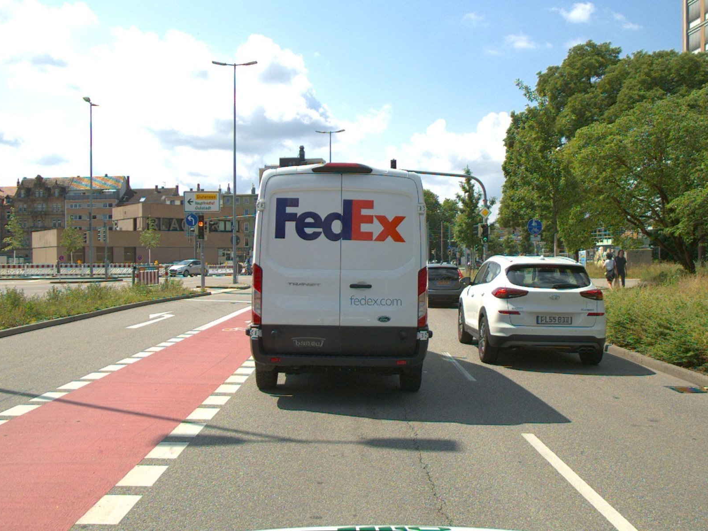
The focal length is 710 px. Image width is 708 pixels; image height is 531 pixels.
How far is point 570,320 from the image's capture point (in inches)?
415

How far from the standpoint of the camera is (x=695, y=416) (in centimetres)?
741

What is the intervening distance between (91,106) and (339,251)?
164 ft

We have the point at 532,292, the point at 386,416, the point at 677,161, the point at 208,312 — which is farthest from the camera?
the point at 677,161

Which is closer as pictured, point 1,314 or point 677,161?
point 1,314

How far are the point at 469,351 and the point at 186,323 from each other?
295 inches

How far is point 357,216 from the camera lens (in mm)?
7651

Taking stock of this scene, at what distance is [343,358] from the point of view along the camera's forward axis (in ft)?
24.6

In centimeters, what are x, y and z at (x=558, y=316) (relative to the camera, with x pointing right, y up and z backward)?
(301, -71, -1050)

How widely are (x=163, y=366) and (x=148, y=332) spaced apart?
475 cm

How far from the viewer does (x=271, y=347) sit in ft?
24.8

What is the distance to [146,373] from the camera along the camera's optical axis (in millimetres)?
9600

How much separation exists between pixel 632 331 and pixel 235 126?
109 feet

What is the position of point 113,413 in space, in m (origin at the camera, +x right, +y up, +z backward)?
(-2.40, -1.41, -7.15)

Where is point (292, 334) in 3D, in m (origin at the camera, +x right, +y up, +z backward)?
(-0.65, -0.69, -7.57)

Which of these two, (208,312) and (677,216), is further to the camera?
(677,216)

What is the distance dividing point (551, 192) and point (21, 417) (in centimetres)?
1605

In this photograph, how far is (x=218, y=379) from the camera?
920 centimetres

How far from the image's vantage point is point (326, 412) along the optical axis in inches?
295

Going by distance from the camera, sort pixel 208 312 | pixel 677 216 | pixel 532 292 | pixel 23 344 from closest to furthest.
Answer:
pixel 532 292, pixel 23 344, pixel 208 312, pixel 677 216

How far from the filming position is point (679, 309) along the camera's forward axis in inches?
441

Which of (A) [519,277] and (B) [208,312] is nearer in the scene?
(A) [519,277]

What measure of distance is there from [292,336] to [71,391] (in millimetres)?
2751
